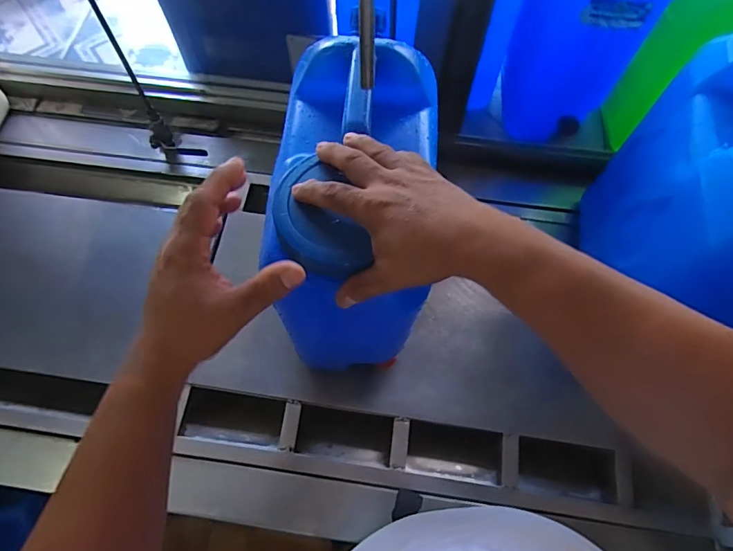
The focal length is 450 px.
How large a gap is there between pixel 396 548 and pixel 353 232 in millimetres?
253

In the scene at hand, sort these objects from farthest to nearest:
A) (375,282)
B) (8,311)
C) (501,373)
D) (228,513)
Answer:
(8,311) > (501,373) > (228,513) > (375,282)

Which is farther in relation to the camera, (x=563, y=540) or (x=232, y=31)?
(x=232, y=31)

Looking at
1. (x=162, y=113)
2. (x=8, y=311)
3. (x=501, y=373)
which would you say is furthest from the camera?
(x=162, y=113)

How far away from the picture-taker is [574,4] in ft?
2.349

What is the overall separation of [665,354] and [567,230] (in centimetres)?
63.8

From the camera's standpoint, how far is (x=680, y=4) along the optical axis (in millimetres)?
736

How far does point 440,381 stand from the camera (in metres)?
0.762

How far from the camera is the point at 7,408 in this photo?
75.3 centimetres

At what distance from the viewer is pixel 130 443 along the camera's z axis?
28.7 centimetres

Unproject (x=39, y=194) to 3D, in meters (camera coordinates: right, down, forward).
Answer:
(-0.670, -0.165, 0.923)

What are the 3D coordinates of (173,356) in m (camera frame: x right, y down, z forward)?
(-0.123, 0.052, 0.289)

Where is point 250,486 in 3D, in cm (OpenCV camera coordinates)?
(-18.0, 32.6, 69.9)

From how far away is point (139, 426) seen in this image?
29.1 centimetres

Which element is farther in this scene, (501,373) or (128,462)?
(501,373)

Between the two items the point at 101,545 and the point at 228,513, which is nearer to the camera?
the point at 101,545

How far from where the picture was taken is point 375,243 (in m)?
0.335

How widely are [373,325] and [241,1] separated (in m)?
0.659

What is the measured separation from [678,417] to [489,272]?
132 mm

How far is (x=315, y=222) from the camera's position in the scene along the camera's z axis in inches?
14.54

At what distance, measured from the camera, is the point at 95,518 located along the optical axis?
267 mm

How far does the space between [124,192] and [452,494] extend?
88.1cm

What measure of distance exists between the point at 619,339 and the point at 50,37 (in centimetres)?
138.0
